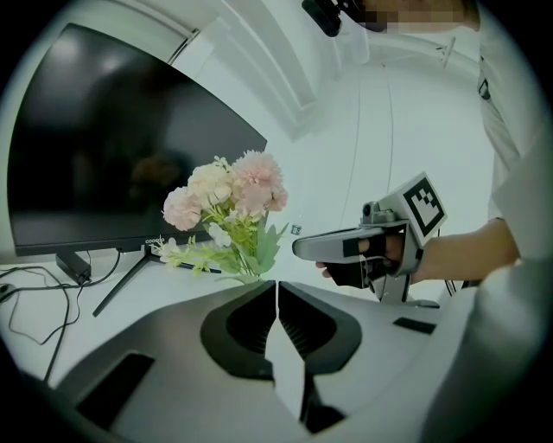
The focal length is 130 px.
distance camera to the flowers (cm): 13
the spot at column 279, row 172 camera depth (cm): 15
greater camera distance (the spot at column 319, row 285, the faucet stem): faucet stem not found
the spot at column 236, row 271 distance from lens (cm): 16
